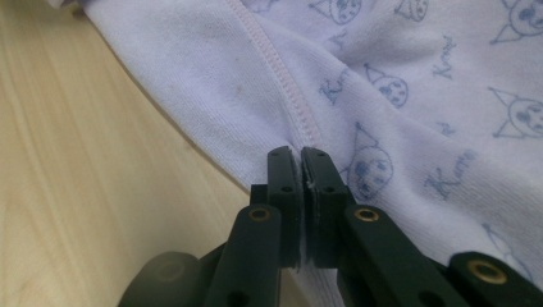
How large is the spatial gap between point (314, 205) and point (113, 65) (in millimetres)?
159

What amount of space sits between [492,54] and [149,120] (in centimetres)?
16.8

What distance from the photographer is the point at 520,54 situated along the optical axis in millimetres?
121

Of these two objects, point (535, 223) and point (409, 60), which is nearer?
point (535, 223)

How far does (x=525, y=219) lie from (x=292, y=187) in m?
0.081

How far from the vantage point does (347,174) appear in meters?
0.116

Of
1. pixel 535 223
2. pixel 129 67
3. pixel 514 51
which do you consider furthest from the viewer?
pixel 129 67

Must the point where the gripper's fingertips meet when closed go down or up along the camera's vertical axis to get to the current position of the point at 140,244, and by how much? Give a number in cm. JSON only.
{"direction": "down", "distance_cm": 3.4}

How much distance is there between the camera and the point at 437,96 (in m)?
0.124

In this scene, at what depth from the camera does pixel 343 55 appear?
0.465 feet

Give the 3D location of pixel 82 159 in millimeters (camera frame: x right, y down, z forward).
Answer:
(-98, 3, 143)

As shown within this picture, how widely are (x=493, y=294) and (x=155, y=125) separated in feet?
0.468

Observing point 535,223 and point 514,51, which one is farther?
point 514,51

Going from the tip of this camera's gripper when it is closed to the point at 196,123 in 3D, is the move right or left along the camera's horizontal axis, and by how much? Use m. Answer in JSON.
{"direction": "left", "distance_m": 0.045}

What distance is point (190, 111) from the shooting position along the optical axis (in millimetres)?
139

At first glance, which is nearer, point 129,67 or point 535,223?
point 535,223

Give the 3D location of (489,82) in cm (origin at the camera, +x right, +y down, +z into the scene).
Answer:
(9.5, -3.1, 12.0)

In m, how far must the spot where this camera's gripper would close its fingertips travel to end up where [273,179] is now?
0.032

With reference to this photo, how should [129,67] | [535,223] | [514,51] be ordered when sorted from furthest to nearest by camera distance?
[129,67], [514,51], [535,223]

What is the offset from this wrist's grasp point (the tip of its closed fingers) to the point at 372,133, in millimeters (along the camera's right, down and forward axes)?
(34, -15, 6)

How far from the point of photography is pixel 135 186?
0.445ft

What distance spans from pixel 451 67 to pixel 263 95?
8.9cm

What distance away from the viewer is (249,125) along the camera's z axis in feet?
0.432

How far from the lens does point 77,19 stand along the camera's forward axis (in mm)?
190

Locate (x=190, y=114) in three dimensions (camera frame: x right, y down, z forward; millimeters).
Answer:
(-40, -19, 138)

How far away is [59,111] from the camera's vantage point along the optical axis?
15.8 centimetres

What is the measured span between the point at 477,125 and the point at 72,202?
18.2 cm
